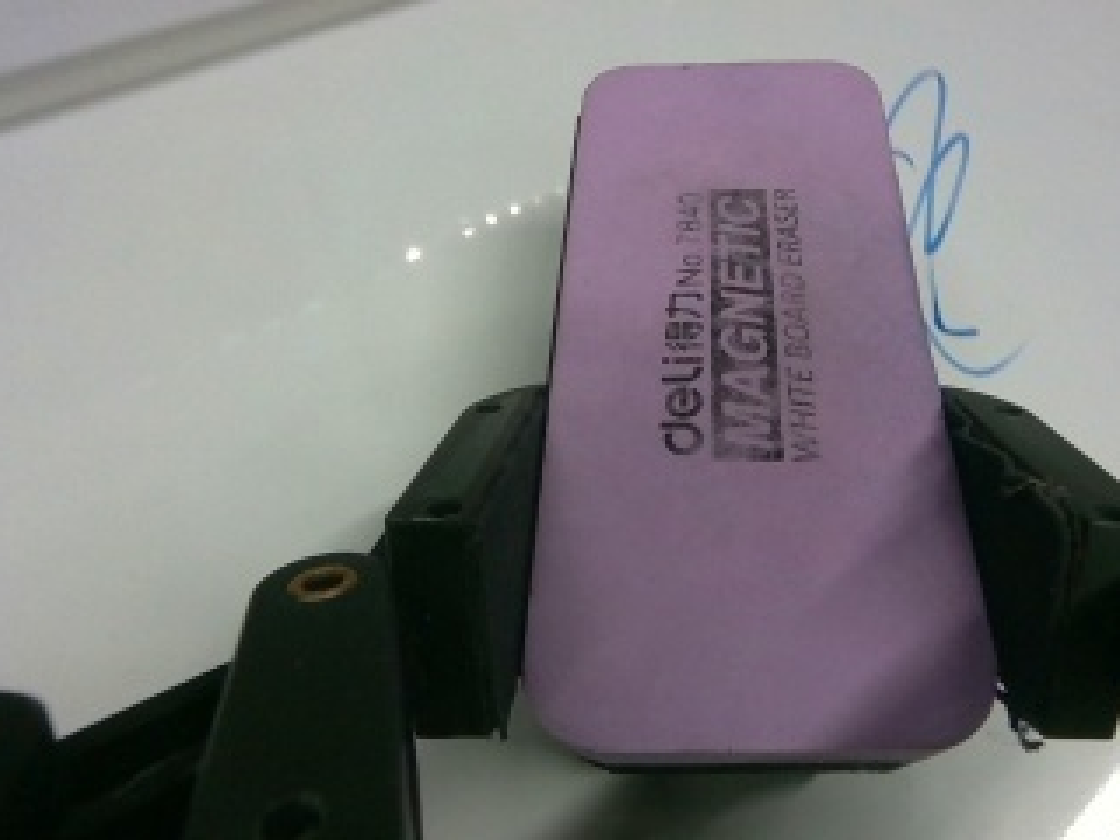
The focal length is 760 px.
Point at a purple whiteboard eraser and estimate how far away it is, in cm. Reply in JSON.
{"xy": [757, 621], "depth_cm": 7.7}
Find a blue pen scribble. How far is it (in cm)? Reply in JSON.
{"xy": [939, 162], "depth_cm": 18.9}
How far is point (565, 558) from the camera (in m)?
0.081
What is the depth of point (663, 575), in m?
0.079
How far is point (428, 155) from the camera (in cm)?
17.0
